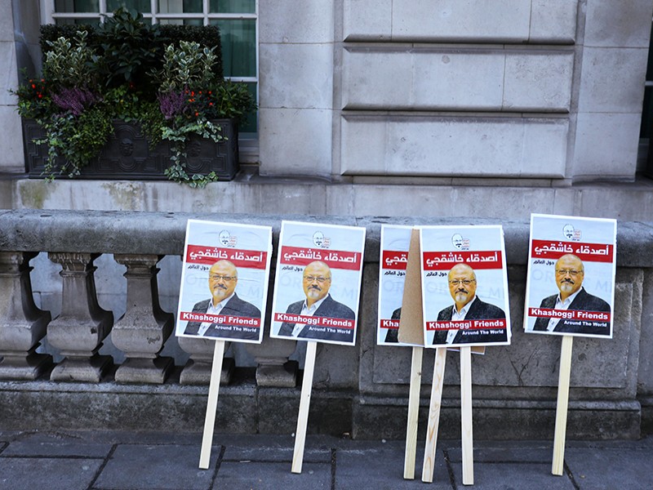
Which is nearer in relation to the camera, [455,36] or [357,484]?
[357,484]

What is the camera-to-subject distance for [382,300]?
3180 mm

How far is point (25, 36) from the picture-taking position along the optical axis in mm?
7700

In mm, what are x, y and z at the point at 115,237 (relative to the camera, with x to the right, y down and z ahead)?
(-1048, -39, 3223)

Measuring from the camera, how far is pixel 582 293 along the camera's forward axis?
314 cm

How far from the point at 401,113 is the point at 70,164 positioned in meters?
3.80

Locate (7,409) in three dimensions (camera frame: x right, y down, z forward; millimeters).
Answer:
(-1686, 870, 3420)

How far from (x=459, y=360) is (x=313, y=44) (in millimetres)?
5061

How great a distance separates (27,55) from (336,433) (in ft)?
21.4

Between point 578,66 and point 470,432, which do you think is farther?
point 578,66

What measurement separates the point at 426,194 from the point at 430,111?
0.93 m

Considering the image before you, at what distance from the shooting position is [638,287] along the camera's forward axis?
3.26 m

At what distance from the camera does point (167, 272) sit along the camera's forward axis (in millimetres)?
4496

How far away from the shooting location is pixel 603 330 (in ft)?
10.3

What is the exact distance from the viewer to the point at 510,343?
3.23 metres

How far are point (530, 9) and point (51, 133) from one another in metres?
5.39

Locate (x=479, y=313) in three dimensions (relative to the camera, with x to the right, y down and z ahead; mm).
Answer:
(719, 320, 3080)

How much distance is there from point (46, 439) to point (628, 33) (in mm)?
7161

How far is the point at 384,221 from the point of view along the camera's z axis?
339 cm

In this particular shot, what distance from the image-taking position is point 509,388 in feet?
11.1

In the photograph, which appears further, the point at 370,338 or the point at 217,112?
the point at 217,112
